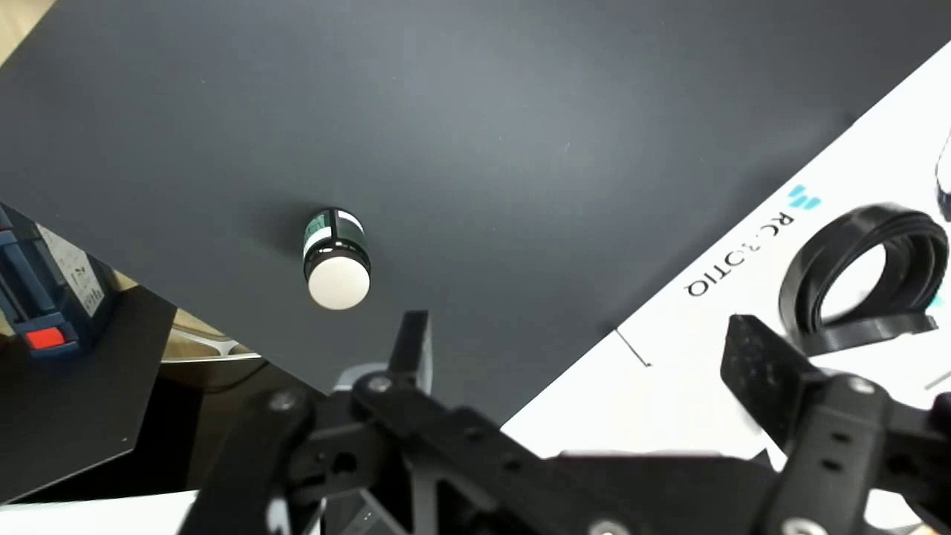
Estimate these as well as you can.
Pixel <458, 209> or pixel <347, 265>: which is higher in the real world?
Pixel <347, 265>

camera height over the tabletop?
Approximately 567 millimeters

